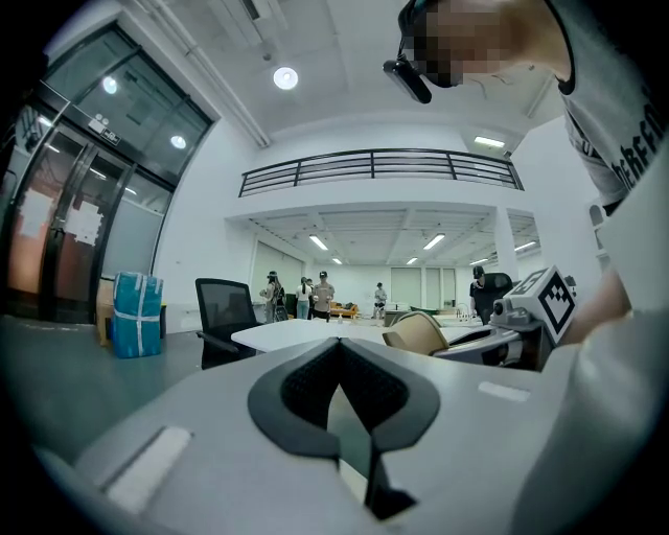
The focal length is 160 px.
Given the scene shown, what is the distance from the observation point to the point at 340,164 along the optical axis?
2.710 metres

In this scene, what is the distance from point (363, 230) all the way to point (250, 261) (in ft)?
9.637

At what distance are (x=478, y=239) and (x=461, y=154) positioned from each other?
2874mm

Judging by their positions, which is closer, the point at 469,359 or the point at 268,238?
the point at 469,359

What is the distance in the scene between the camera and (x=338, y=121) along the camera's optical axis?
291.7cm

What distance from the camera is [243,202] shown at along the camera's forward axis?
283.6cm

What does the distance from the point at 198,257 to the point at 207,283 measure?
7.402 feet

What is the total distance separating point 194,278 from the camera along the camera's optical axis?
2295 mm

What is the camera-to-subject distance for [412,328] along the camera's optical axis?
7.55 inches

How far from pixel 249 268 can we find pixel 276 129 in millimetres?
3588

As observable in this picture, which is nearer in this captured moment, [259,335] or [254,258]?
[259,335]

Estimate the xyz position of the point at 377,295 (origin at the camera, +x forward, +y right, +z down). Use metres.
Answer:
(5.716, 1.503, 1.161)

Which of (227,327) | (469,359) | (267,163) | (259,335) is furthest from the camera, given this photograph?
(267,163)

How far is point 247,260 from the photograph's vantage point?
359.8cm

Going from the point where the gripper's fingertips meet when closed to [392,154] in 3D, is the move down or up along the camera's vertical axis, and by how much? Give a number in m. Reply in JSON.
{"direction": "up", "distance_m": 2.110}

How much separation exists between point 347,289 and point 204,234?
4930 millimetres

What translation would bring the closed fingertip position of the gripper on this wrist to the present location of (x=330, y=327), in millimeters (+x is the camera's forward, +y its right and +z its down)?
(826, -48, 340)

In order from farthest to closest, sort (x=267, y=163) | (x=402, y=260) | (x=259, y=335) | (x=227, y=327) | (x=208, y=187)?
(x=402, y=260)
(x=267, y=163)
(x=208, y=187)
(x=227, y=327)
(x=259, y=335)

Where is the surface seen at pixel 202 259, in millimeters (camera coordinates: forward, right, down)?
(2446, -2534, -81)

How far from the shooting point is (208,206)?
97.62 inches

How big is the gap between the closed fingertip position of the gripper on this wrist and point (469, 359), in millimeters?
147

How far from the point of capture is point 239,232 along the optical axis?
10.967 feet

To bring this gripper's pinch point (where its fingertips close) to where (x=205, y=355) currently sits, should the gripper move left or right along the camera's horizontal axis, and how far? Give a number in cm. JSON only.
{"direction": "left", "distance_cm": 80.5}

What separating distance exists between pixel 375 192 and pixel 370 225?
51.57 inches

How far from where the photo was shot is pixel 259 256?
162.10 inches

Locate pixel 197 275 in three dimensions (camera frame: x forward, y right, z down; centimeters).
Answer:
(233.8, -256.6, 20.8)
